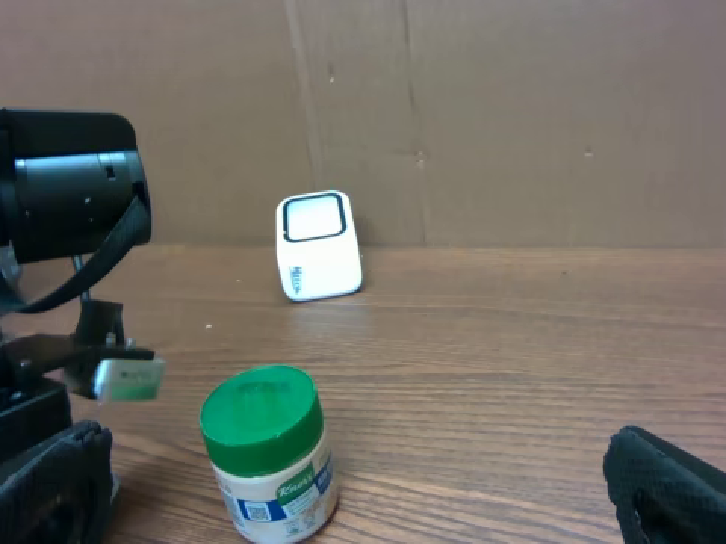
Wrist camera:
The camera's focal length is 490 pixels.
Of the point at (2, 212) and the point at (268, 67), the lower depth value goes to the point at (2, 212).
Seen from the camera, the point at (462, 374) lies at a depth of 0.403 meters.
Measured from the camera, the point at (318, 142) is 0.644 meters away.
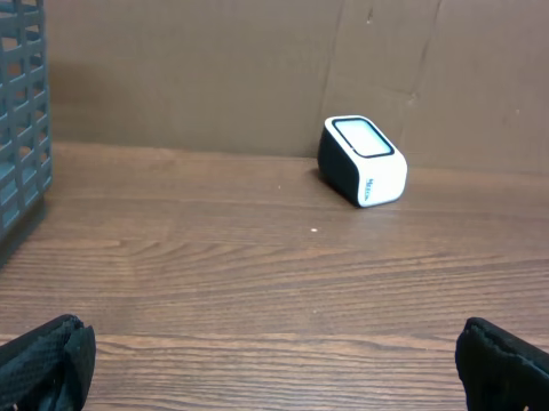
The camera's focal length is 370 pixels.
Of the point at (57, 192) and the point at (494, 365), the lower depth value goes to the point at (494, 365).
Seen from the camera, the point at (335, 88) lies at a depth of 0.592 meters.
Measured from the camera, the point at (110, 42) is 0.532 meters away.
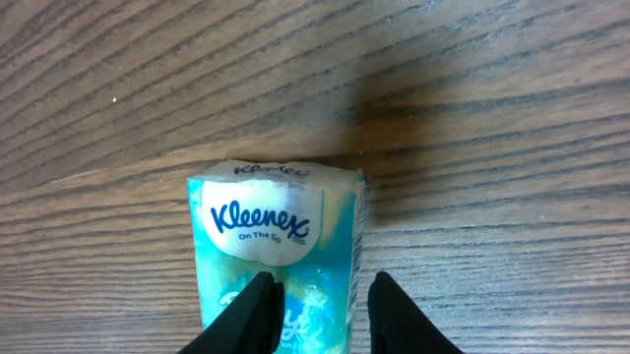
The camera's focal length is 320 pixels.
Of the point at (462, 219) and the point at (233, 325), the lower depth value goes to the point at (233, 325).
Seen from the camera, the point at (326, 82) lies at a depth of 0.103 meters.
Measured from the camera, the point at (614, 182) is 0.093 meters away.
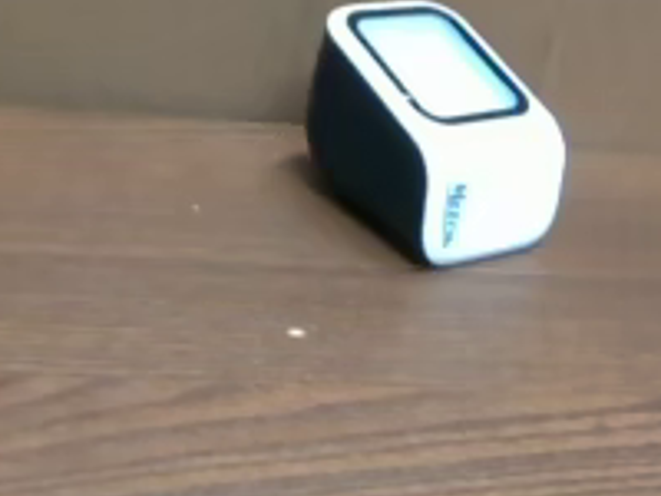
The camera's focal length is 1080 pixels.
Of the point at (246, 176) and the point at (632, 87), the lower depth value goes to the point at (246, 176).
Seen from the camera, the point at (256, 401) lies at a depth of 0.405 meters.
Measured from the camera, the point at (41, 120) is 0.590 meters away.
